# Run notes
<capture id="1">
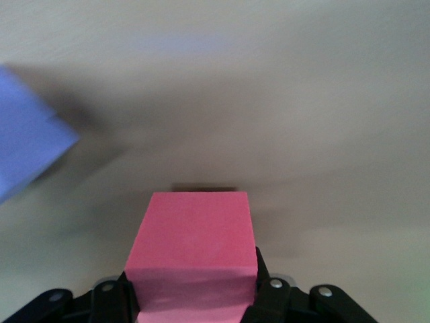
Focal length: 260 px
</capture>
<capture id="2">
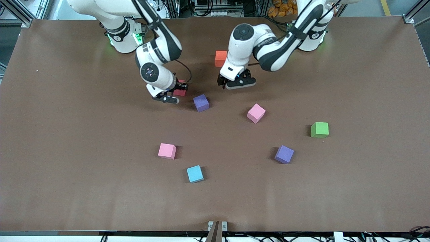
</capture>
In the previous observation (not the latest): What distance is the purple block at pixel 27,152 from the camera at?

5.3 inches, roughly.

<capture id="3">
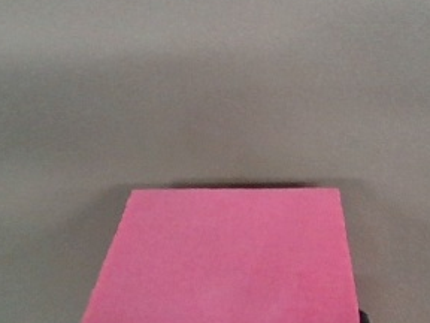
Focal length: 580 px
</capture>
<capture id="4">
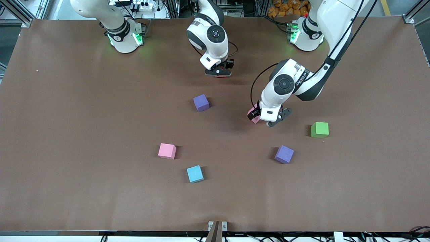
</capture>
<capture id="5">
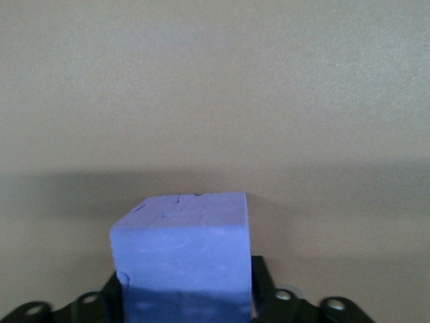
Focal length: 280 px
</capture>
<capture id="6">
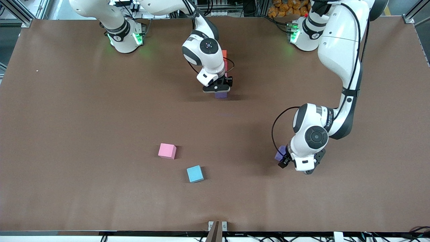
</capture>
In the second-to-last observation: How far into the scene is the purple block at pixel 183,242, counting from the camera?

4.6 inches from the camera.

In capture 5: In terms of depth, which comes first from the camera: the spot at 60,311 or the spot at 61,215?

Closer: the spot at 60,311

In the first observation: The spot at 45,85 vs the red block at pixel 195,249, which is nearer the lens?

The nearer one is the red block at pixel 195,249.

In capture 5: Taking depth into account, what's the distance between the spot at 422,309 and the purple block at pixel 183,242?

About 6.3 inches apart.

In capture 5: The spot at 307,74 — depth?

Approximately 6.3 inches.

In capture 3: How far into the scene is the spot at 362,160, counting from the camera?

Roughly 7.0 inches from the viewpoint.

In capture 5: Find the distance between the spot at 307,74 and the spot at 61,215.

Approximately 7.3 inches.

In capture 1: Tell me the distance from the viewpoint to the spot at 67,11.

Looks like 5.2 inches.

